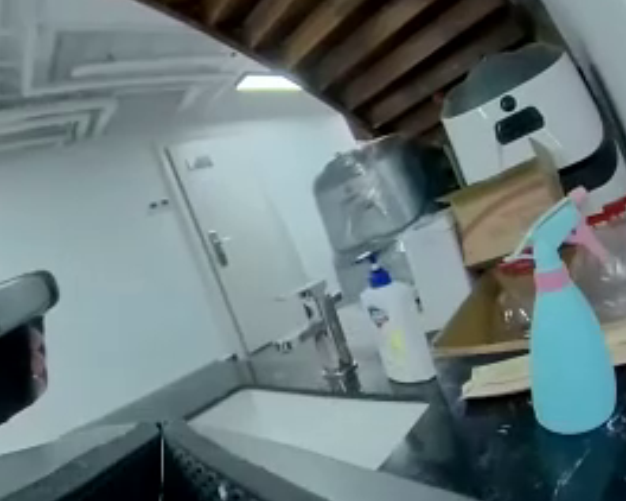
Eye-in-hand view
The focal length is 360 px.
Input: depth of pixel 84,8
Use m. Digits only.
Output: 1.375
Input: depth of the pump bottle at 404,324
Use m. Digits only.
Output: 0.520
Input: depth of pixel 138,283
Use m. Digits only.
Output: 2.463
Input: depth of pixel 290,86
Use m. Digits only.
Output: 3.604
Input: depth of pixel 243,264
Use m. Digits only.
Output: 3.200
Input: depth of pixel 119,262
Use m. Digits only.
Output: 2.396
